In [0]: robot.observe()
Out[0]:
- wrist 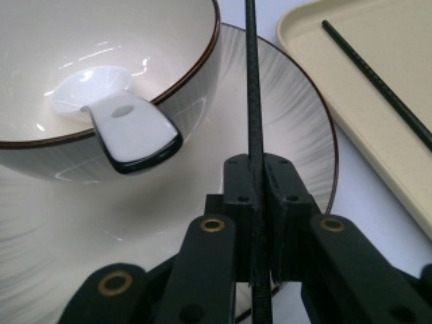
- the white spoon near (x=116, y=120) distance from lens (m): 0.075
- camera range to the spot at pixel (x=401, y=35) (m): 0.206
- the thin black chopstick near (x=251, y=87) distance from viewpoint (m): 0.118
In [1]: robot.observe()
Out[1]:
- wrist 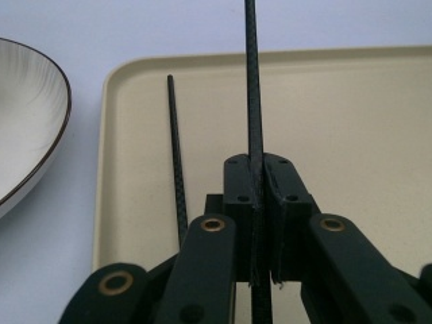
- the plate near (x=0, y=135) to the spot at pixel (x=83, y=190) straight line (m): 0.065
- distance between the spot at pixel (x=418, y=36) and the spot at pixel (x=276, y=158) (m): 0.333
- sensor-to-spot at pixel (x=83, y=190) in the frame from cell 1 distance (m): 0.164
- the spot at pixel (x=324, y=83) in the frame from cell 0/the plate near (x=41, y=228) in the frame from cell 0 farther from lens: spot at pixel (x=324, y=83) in the frame from cell 0
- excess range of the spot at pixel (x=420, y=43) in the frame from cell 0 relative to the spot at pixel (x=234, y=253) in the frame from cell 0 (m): 0.138
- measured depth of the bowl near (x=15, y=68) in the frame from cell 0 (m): 0.141
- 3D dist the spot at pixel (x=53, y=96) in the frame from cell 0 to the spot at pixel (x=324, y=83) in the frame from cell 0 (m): 0.159
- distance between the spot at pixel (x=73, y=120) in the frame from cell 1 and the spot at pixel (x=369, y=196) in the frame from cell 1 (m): 0.194
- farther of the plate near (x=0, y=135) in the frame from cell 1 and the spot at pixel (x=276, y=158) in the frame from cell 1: plate near (x=0, y=135) in the frame from cell 1
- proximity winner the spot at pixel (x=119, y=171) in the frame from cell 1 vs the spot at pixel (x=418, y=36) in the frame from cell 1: spot at pixel (x=119, y=171) in the frame from cell 1
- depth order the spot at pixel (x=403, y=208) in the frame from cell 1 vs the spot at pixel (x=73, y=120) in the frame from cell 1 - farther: spot at pixel (x=73, y=120) in the frame from cell 1
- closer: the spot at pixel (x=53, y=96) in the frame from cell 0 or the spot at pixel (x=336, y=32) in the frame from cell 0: spot at pixel (x=53, y=96) in the frame from cell 0
